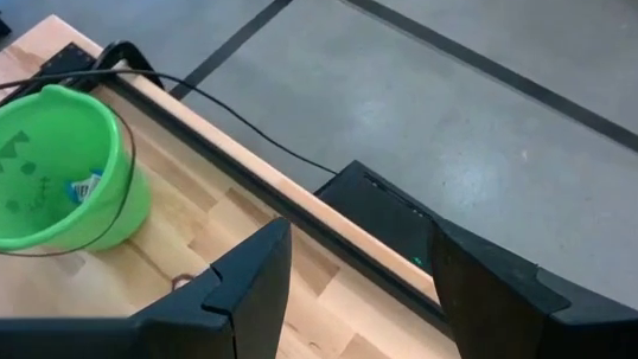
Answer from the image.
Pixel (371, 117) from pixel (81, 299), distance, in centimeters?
121.8cm.
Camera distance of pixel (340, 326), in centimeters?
41.4cm.
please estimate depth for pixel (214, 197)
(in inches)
19.3in.
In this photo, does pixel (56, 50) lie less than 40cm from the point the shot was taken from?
No.
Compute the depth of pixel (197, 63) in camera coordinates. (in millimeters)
1705mm.
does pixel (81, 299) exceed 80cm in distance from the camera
No.
